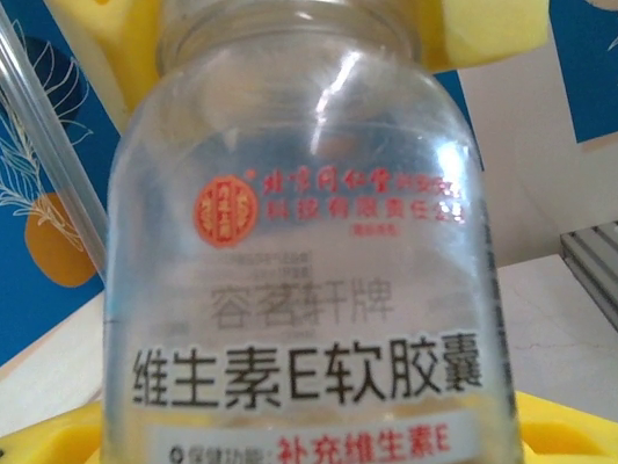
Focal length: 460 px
Q: What's the camera depth reading for the bottle located at (311, 276)? Measure in millimetres.
A: 52
Q: how far is the point at (75, 459) from the bottle located at (311, 276) in real life
Measure in millimetres.
A: 48
Q: Give an estimate of the distance between the point at (419, 263) and the point at (579, 121). Measure in millimetres.
A: 668
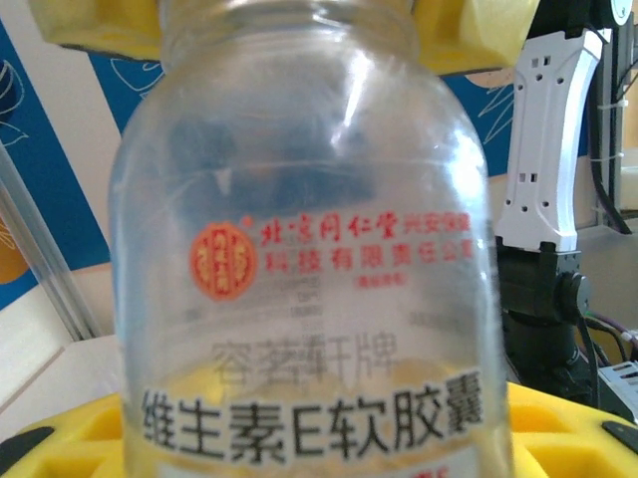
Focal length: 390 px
Q: What's the camera depth reading for the point at (519, 194)? Measure in millimetres.
A: 366
Q: how far is the point at (56, 88) from the printed label located at (319, 349) in real life
Measure in millimetres.
A: 802
Q: Give an estimate of the distance between the point at (613, 387) and the point at (497, 215). Measure in millimetres.
A: 369
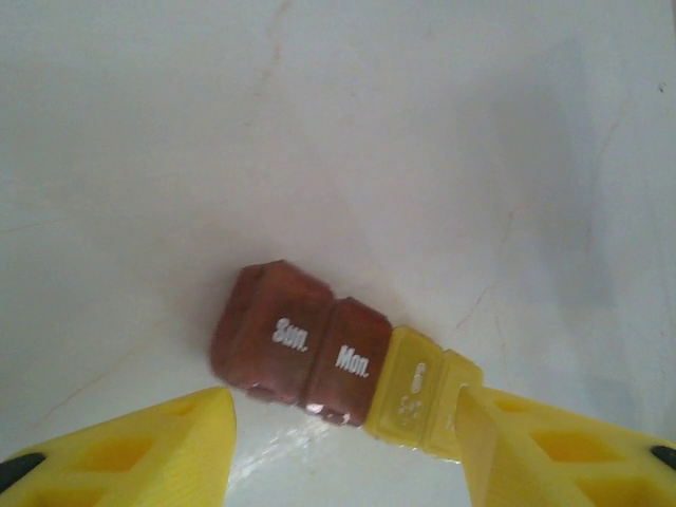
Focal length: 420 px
Q: What's the camera depth reading for the point at (338, 433)? Measure in millimetres.
A: 162
Q: how far is the point at (160, 388) from the containers located at (317, 354) in real life
Measure in millimetres.
A: 48
Q: Give an estimate of the distance between the point at (325, 52) and the point at (468, 38). Measure in millimetres.
A: 107
